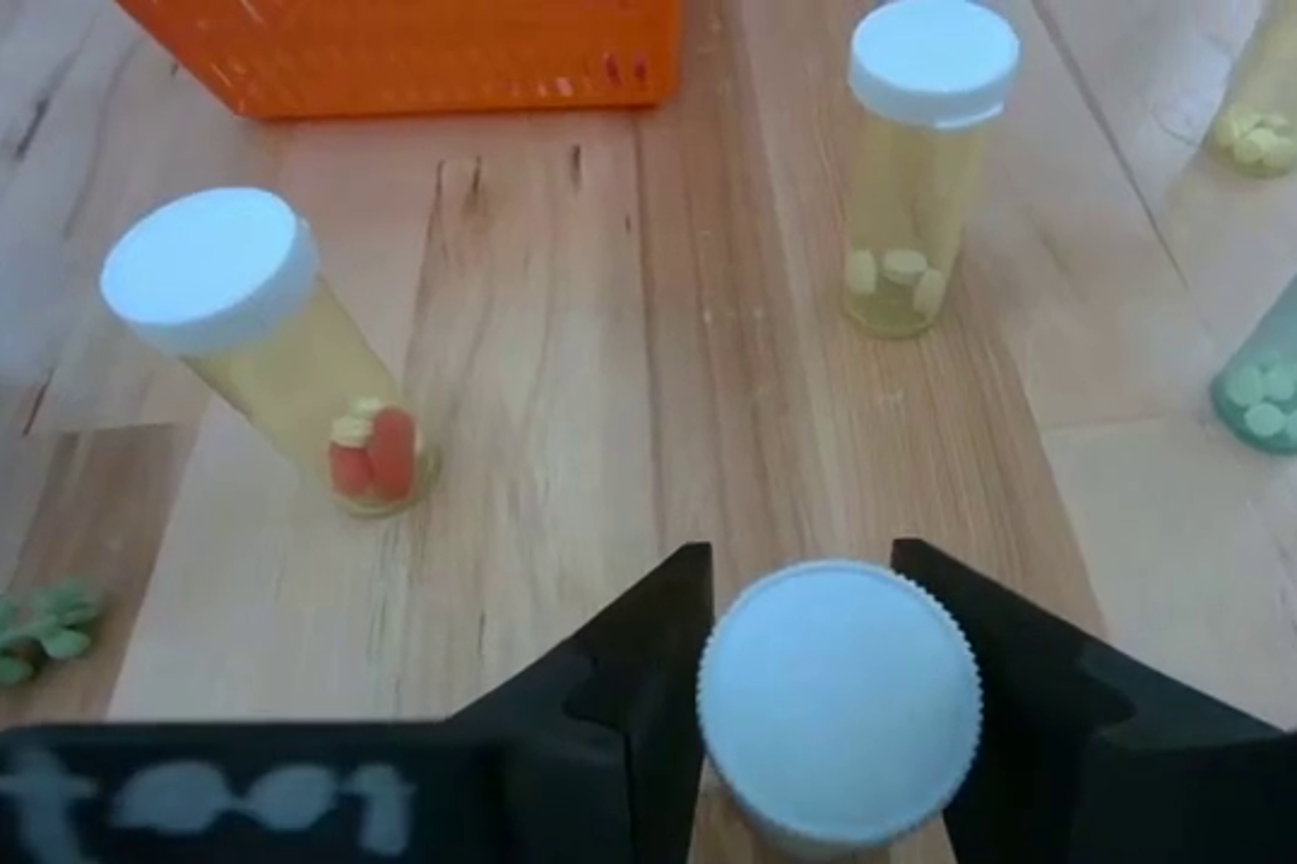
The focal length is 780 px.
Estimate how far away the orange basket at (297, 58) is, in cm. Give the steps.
True size ≈ 12.9 cm
Opposite edges: (176, 58), (677, 58)
Apparent size = 677 - 176 = 501 px
Depth = focal length × true size / apparent size = 780 × 12.9 / 501 = 20.1 cm
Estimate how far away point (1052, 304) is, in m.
0.172
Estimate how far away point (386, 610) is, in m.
0.142
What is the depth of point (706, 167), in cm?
20.1
